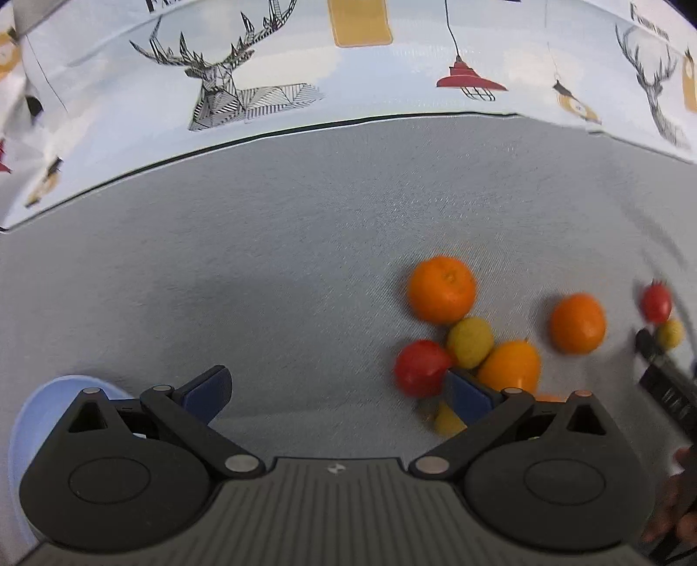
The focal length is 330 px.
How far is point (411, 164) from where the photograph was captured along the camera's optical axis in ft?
0.720

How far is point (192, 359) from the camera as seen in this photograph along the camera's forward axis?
178mm

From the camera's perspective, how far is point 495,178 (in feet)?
0.699

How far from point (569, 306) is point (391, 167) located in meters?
0.152

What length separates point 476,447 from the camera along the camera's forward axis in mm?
64

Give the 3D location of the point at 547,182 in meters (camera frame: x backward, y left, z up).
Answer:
(-0.211, -0.167, 0.087)

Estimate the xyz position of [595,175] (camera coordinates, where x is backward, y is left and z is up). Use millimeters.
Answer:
(-213, -234, 106)

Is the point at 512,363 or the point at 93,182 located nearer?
the point at 512,363

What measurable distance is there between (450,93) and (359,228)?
6.97 inches

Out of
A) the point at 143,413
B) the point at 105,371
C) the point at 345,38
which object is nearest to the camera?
the point at 143,413

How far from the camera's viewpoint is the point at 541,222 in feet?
0.652

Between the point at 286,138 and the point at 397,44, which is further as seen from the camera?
the point at 397,44

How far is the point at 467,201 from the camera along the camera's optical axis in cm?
20.7

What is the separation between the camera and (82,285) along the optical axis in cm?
19.8

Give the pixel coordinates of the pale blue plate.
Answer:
(39,418)

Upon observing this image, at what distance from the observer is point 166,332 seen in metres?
0.184

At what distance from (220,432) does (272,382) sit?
1.71 inches

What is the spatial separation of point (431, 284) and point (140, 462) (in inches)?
5.88

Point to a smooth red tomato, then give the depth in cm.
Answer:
[421, 368], 15.4 cm
